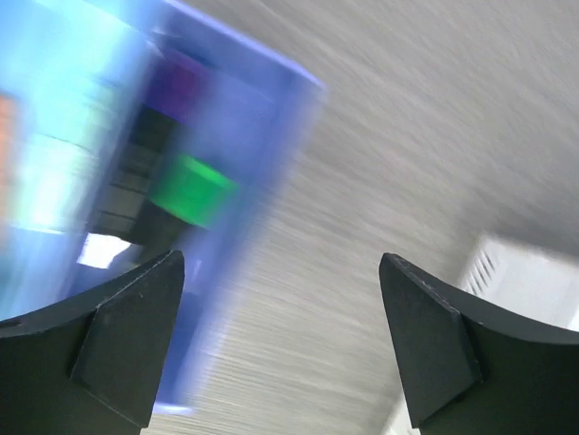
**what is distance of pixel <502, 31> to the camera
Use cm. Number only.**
27.0

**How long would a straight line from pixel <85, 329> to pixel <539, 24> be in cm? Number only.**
34.8

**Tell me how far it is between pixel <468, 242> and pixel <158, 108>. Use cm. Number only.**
24.8

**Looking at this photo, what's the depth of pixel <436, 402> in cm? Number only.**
9.4

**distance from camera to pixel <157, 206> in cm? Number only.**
22.9

